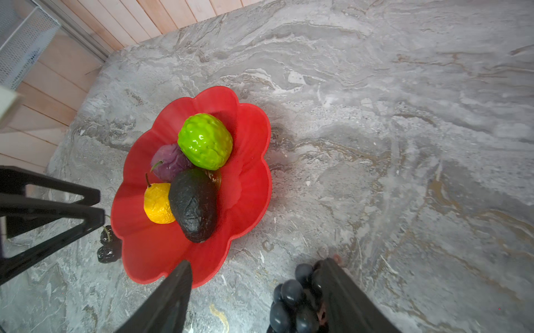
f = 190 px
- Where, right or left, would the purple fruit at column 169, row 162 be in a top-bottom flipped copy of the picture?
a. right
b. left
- b
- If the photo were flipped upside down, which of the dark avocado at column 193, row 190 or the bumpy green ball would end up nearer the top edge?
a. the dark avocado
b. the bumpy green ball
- a
